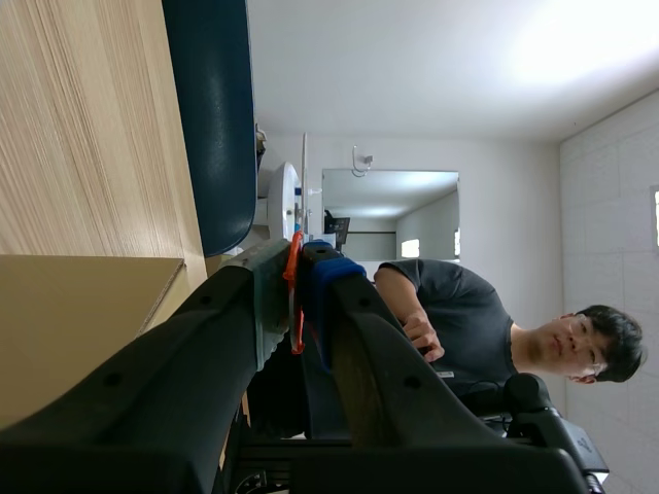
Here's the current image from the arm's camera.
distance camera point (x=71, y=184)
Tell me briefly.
It's 28 cm away.

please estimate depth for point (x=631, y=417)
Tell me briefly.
It's about 212 cm away.

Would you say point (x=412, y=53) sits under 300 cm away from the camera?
yes

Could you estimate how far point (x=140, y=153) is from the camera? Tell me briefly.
Approximately 38 cm.

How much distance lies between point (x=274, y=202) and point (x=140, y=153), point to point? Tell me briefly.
Somewhere around 203 cm.

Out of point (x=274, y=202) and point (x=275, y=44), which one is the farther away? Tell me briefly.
Point (x=274, y=202) is further.

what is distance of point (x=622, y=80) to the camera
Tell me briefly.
Roughly 191 cm.

